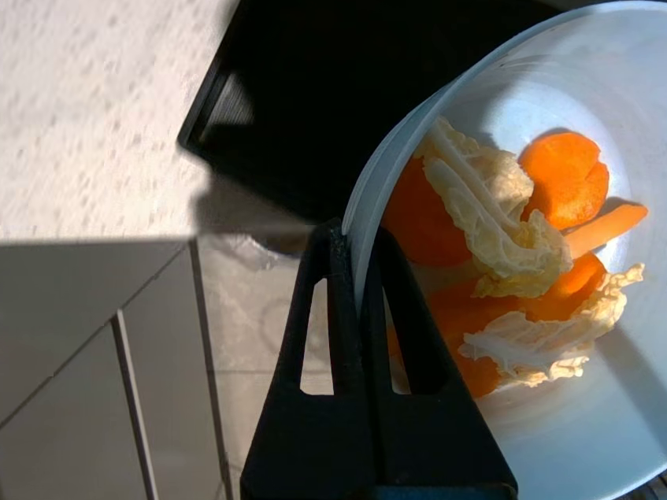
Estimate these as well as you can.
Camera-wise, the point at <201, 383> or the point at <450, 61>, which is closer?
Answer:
the point at <450, 61>
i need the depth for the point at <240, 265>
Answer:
around 44.2 inches
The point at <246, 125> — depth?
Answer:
around 8.5 inches
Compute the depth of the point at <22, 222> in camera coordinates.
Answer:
around 9.5 inches
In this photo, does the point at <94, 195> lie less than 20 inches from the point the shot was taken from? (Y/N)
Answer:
Y
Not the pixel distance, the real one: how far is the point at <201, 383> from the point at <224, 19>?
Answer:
around 38.2 inches
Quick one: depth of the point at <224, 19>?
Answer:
around 8.2 inches
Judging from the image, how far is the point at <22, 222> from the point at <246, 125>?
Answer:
around 4.9 inches
